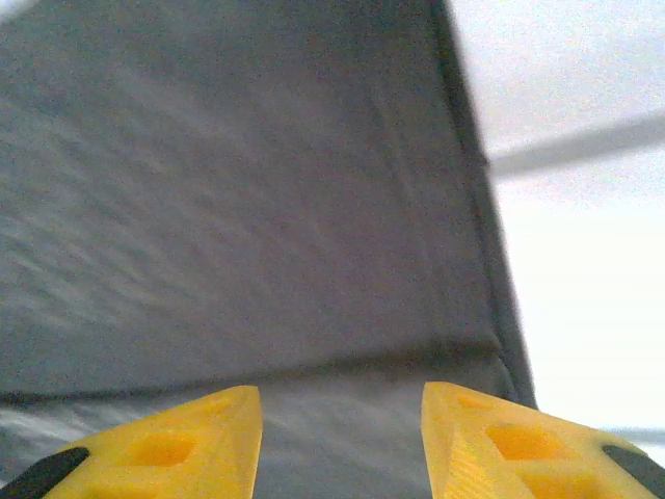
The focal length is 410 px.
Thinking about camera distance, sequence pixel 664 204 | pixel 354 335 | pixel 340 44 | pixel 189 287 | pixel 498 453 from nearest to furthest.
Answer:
pixel 498 453, pixel 664 204, pixel 340 44, pixel 354 335, pixel 189 287

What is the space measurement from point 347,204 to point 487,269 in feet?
0.191

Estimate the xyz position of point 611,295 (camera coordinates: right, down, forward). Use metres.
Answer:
(0.092, 0.014, 0.134)

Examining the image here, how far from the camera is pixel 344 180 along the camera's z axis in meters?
0.161

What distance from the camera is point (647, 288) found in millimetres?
130

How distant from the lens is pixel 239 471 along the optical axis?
0.251 ft

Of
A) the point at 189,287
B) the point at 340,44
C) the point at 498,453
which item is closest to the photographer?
the point at 498,453

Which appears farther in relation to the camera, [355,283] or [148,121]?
[148,121]

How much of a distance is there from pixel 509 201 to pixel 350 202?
0.058 metres

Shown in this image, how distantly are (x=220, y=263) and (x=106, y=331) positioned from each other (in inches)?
3.87

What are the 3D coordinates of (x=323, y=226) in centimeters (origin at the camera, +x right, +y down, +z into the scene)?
(-0.3, -1.1, 16.9)

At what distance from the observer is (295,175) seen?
16.9 centimetres

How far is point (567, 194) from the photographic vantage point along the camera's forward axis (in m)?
0.133

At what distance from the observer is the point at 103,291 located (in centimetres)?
23.0

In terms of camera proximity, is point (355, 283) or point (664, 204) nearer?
point (664, 204)

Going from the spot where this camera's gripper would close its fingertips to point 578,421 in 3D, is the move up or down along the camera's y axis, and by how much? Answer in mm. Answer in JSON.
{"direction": "down", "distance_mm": 26}

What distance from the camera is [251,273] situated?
0.188m

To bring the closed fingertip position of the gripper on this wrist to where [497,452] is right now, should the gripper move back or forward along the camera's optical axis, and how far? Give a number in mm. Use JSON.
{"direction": "back", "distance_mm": 32}

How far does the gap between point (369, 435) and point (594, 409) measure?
8.9 centimetres

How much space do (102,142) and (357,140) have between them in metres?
0.137

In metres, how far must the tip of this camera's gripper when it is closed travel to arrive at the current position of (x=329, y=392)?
0.097

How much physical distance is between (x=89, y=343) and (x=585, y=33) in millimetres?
281

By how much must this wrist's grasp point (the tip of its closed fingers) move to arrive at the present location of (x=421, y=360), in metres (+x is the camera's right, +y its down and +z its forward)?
(0.034, 0.008, 0.072)

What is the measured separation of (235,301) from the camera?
19.5 cm

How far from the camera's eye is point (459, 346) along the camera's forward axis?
0.158 metres

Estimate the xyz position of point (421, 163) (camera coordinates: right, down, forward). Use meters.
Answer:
(0.032, -0.033, 0.148)

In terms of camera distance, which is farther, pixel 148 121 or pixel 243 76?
pixel 148 121
